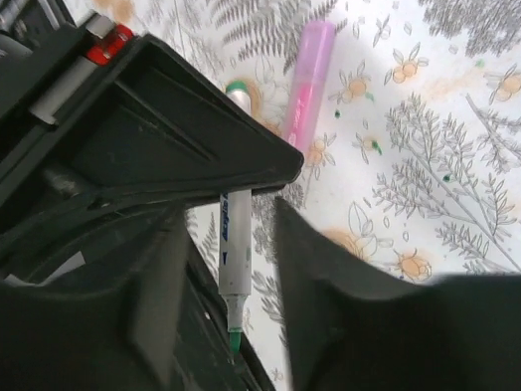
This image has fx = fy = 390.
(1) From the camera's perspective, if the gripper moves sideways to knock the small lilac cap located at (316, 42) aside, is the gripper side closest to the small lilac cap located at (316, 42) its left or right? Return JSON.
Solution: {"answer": "right"}
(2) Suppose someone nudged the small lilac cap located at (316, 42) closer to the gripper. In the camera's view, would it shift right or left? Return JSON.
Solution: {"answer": "left"}
